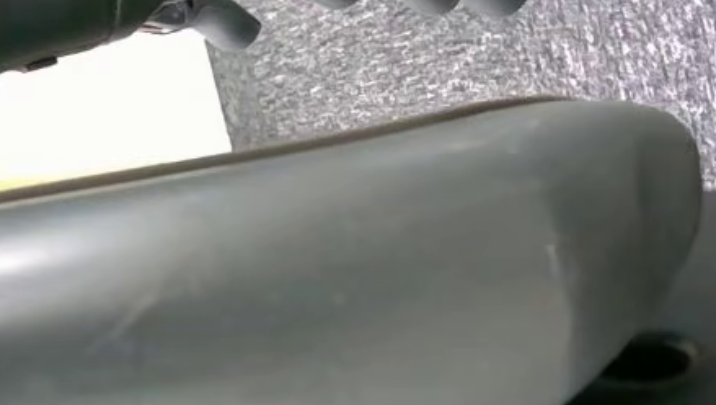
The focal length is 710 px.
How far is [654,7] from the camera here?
70.0 centimetres

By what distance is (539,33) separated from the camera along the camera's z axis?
0.807 meters

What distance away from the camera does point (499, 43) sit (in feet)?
2.774

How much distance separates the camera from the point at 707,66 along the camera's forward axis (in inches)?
26.67

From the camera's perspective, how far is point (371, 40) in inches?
39.48

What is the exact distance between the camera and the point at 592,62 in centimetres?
76.5

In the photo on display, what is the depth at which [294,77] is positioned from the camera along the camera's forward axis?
3.799 feet
